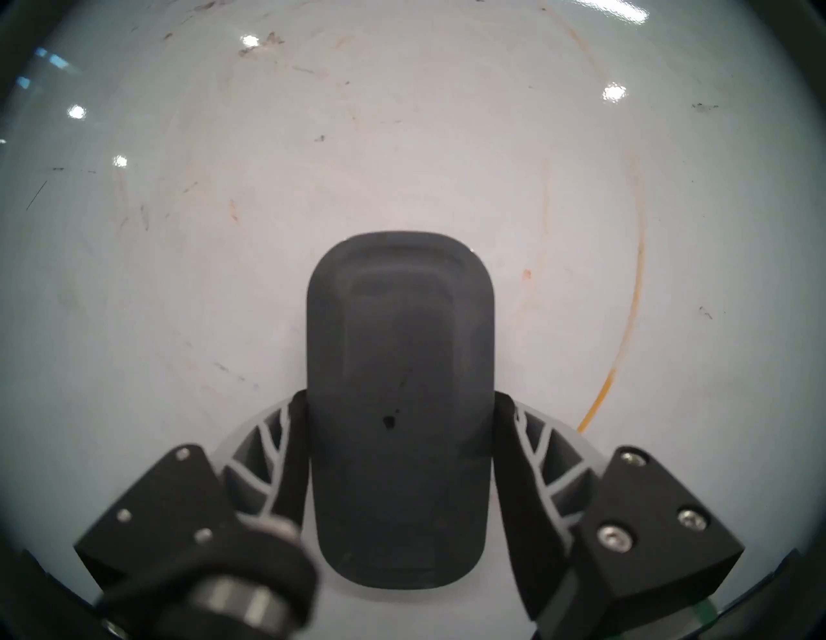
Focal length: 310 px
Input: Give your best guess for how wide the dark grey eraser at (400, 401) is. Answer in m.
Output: roughly 0.058 m
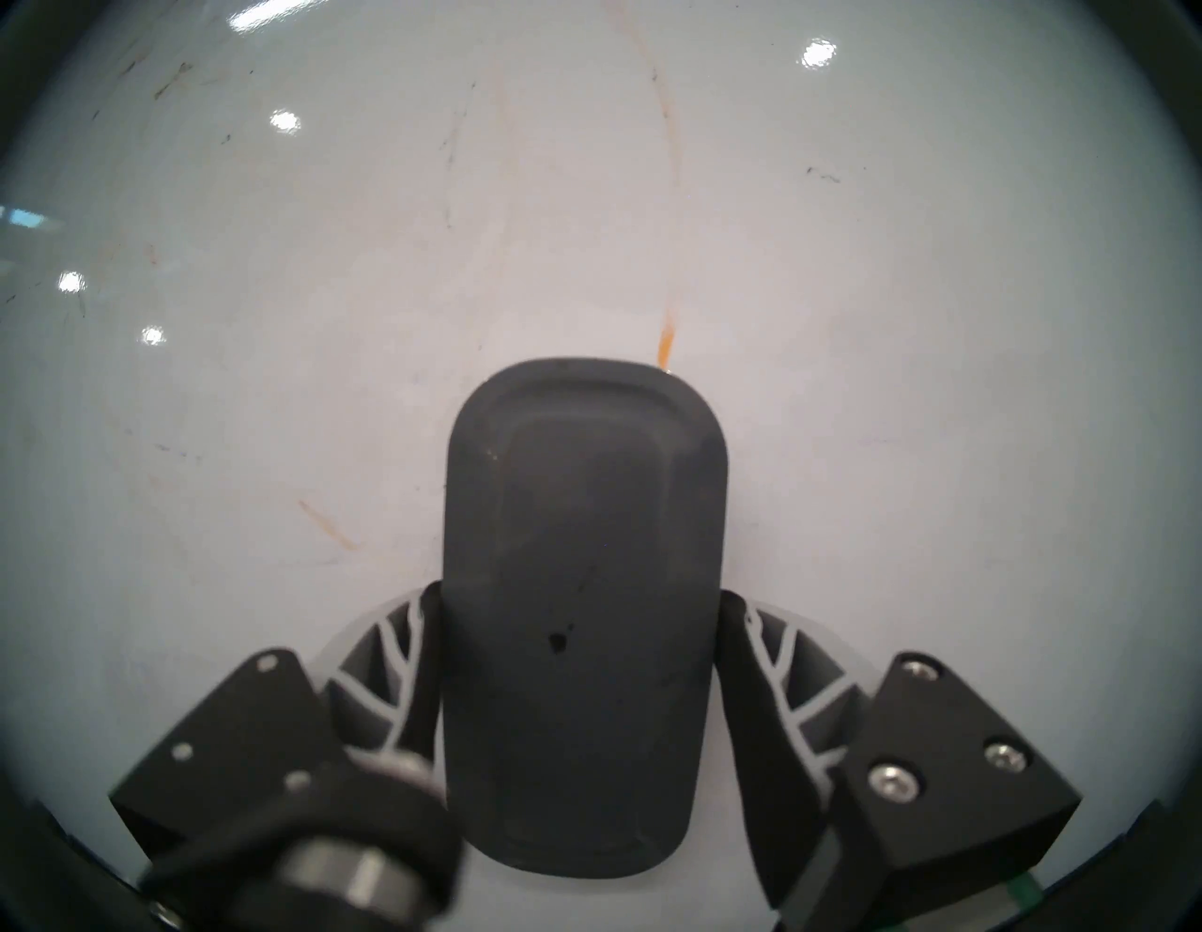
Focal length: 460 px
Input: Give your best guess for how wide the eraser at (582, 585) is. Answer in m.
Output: roughly 0.059 m
